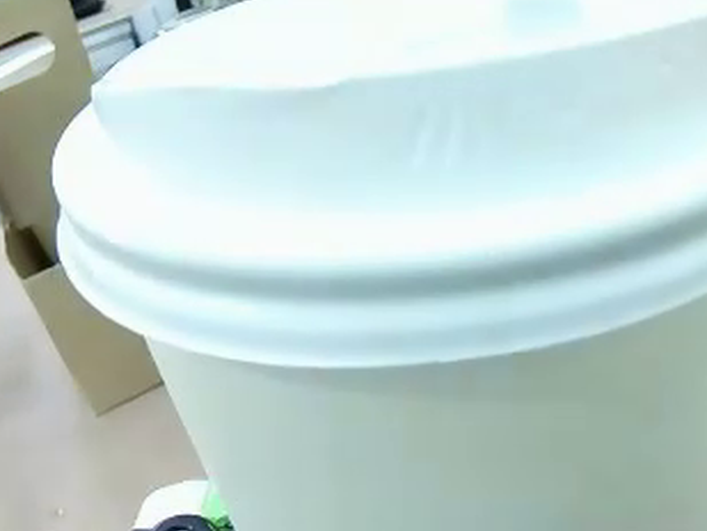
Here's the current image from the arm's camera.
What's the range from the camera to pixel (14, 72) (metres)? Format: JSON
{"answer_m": 0.450}
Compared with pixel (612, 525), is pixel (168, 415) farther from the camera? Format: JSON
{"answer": true}
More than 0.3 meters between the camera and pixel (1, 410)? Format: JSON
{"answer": true}
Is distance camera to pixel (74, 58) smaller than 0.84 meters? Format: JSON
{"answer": true}
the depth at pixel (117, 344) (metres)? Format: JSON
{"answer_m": 0.445}
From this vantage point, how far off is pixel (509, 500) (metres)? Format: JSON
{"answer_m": 0.077}
